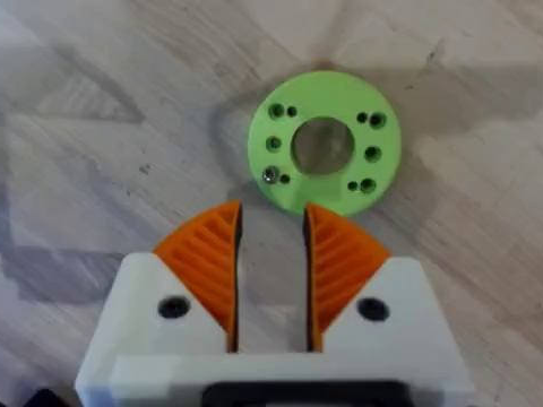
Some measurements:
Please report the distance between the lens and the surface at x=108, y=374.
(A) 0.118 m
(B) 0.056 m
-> A
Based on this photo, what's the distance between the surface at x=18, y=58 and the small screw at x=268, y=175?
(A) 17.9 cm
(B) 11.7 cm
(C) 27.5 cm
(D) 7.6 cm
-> A
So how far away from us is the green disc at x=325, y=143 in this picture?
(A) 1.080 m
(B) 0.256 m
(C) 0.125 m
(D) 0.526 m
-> B
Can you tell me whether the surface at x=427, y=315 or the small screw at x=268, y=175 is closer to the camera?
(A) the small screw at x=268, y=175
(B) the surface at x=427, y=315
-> B
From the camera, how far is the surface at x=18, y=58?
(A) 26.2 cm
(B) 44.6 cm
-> A
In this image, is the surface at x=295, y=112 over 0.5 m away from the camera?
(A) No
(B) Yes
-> A
